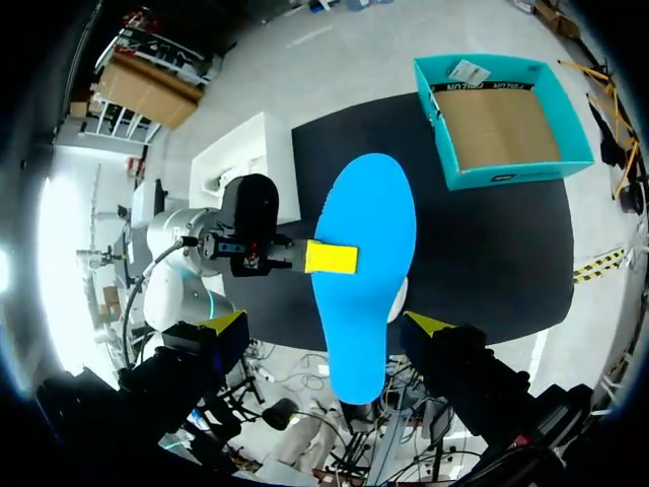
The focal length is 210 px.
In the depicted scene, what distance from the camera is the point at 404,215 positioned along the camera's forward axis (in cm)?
16.4

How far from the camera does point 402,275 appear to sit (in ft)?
0.53

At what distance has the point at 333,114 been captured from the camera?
0.57 m

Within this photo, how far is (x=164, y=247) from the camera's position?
9.88 inches

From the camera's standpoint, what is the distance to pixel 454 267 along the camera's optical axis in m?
0.44

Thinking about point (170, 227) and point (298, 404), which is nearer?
point (170, 227)

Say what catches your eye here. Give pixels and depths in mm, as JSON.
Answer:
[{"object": "insole", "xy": [364, 263], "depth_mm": 173}]

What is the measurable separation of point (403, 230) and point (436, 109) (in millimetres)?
318

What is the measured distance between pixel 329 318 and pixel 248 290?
0.61m

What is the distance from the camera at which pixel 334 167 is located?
0.57 metres

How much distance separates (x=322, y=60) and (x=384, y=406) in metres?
2.62

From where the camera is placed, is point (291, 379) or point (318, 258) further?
point (291, 379)

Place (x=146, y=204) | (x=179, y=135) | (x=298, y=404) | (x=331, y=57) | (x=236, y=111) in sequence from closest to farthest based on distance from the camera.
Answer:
(x=146, y=204), (x=331, y=57), (x=298, y=404), (x=236, y=111), (x=179, y=135)

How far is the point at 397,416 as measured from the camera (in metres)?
0.83

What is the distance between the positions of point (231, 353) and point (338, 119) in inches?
24.90

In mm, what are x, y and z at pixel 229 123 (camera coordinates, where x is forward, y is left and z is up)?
(1892, 1033, 1240)

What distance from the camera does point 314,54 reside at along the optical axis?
4.751 feet

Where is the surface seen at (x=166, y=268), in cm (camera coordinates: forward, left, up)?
(26.1, 24.4, -4.4)
